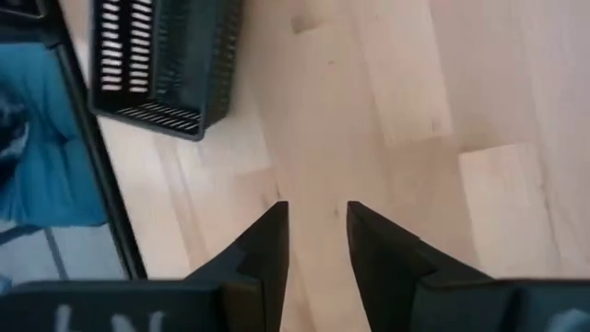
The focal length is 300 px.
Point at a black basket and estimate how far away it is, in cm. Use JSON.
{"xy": [162, 64], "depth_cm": 27.7}
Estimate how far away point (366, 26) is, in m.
0.21
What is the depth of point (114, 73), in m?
0.26
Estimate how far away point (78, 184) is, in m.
0.59
